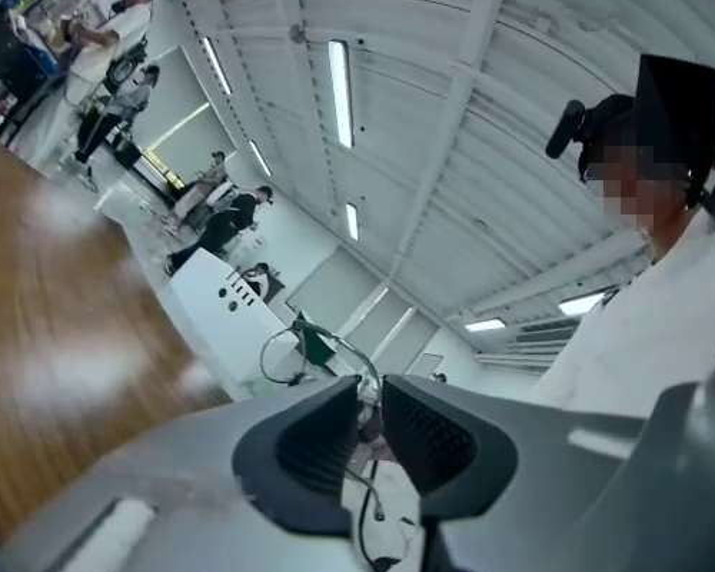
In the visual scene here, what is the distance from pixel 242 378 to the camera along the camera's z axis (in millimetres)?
1949

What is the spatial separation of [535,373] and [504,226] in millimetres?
2876

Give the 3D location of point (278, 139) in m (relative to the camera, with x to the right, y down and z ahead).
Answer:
(-1.685, -3.022, 3.764)

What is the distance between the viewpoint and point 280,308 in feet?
15.317

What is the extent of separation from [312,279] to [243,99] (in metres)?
3.941

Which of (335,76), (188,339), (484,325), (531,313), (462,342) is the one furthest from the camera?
(462,342)

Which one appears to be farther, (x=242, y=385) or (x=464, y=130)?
(x=242, y=385)

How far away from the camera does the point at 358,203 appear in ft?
12.848

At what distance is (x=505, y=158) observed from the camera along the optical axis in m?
1.424

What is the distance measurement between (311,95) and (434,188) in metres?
1.985

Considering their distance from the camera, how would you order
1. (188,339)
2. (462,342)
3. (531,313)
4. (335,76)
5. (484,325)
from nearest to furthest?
(335,76) < (188,339) < (531,313) < (484,325) < (462,342)

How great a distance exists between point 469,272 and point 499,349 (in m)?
1.985

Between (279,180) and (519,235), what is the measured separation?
4.879 metres

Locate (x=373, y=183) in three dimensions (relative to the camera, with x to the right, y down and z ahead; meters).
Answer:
(0.250, -1.569, 3.081)

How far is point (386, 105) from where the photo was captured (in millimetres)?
1743

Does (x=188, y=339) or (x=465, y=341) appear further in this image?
(x=465, y=341)

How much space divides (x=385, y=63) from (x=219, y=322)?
2.939 m

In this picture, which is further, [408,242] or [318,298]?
[318,298]

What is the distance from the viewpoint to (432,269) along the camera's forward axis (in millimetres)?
4022

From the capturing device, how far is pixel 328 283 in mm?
4784

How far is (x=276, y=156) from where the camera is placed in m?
4.207

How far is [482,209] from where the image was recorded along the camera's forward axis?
208.1cm

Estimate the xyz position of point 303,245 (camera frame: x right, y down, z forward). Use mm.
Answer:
(-1221, -914, 4763)
